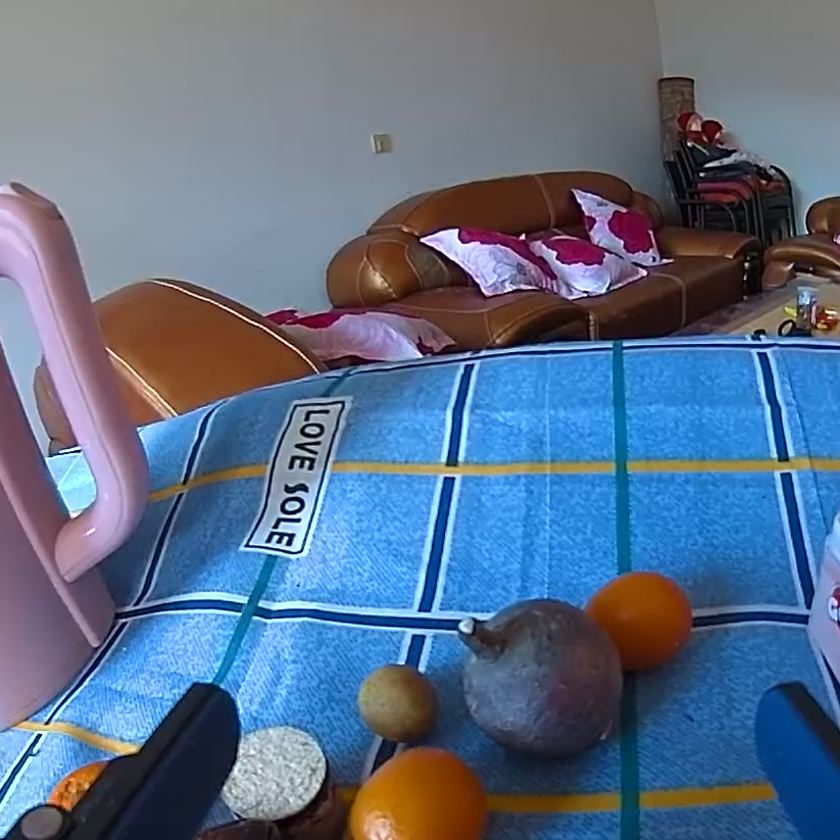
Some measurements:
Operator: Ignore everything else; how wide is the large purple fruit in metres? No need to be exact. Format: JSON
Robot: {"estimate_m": 0.05}
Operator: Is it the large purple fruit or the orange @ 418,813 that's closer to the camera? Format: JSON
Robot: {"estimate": "orange"}
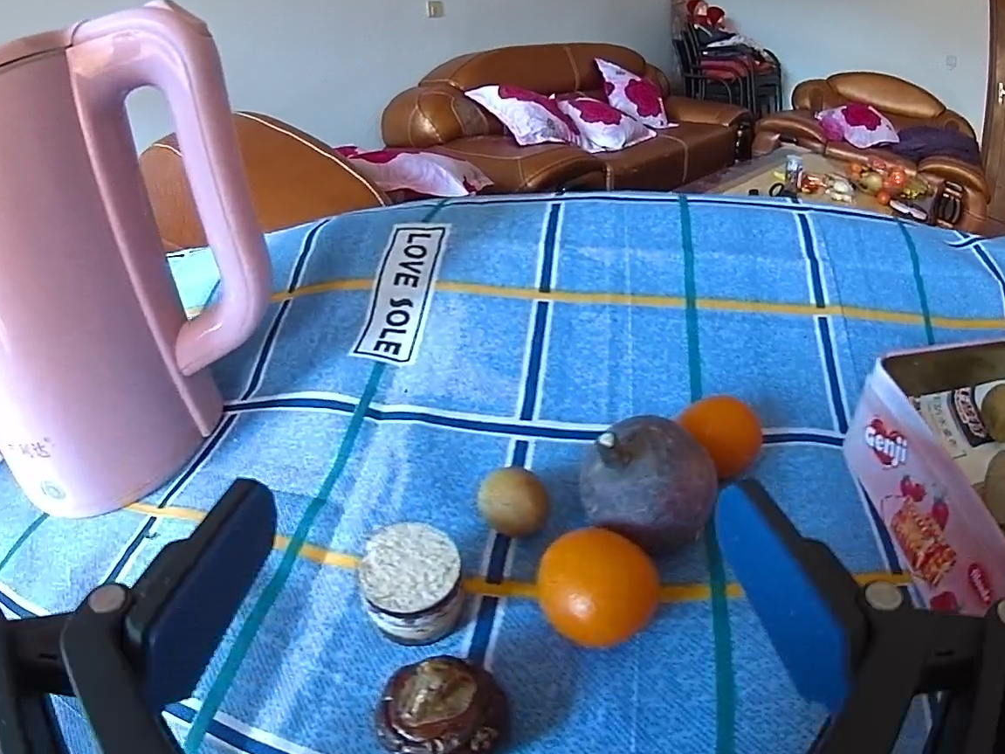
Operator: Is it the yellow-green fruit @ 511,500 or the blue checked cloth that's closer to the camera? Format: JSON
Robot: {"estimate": "yellow-green fruit"}
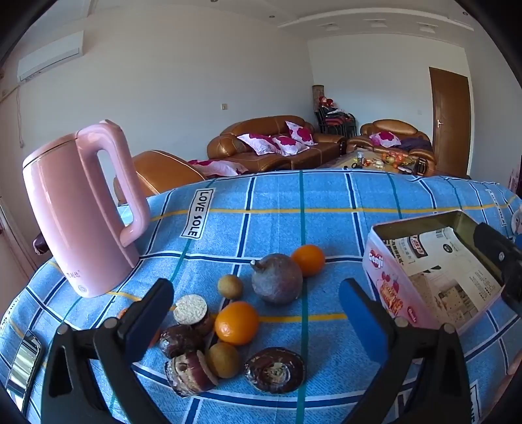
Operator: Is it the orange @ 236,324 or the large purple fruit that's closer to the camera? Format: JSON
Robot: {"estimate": "orange"}
